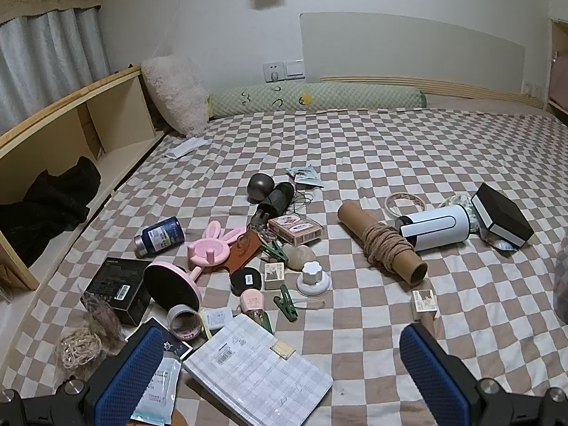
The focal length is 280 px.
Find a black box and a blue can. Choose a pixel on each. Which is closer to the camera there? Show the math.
Black box: at (501, 215), depth ≈ 38.1 cm
Blue can: at (159, 235), depth ≈ 48.0 cm
Depths: 38.1 < 48.0
Closer to the camera: black box
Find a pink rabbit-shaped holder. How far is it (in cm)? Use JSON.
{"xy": [213, 246], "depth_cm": 48.0}
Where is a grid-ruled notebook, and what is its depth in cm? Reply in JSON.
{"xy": [259, 379], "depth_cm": 29.2}
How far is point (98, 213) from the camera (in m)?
0.61
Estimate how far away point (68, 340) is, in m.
0.31
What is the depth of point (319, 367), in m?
0.33
